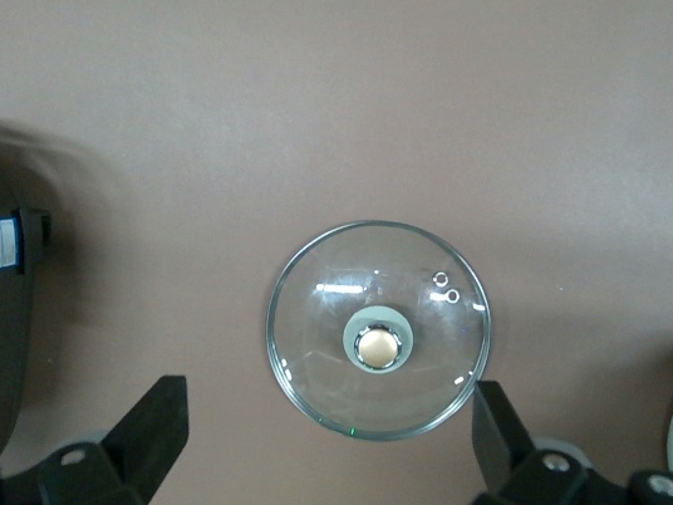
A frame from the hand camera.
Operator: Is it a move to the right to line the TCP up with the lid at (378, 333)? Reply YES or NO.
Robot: YES
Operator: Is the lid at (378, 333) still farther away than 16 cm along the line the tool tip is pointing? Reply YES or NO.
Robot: YES
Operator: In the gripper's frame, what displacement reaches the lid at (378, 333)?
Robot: 2.6 cm right, then 7.0 cm down, then 29.8 cm forward
